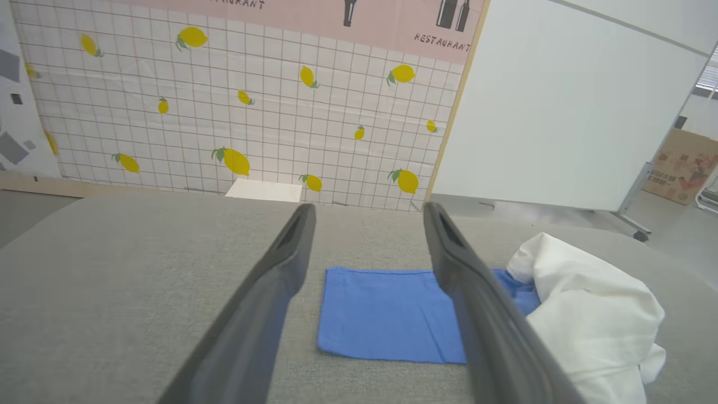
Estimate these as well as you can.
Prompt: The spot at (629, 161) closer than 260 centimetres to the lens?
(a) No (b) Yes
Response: b

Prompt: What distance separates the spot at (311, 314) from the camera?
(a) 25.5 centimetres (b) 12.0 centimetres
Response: a

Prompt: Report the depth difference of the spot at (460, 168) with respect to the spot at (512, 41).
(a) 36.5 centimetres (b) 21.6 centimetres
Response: b

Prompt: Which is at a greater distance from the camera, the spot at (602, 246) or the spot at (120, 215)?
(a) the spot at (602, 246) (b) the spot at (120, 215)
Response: a

